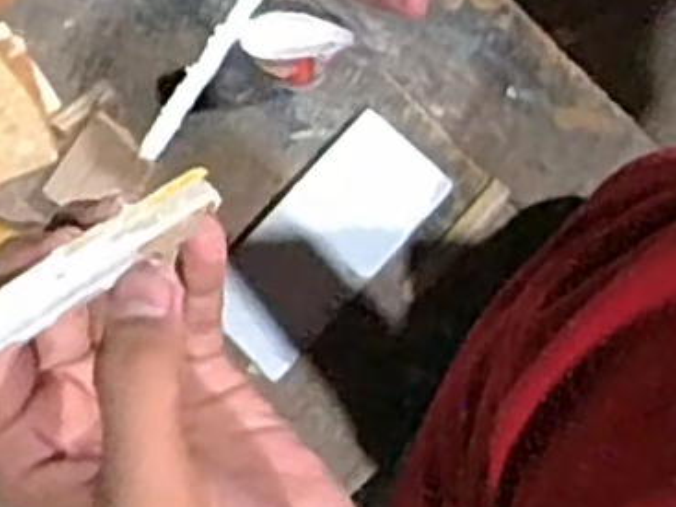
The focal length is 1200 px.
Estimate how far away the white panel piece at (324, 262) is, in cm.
75.5
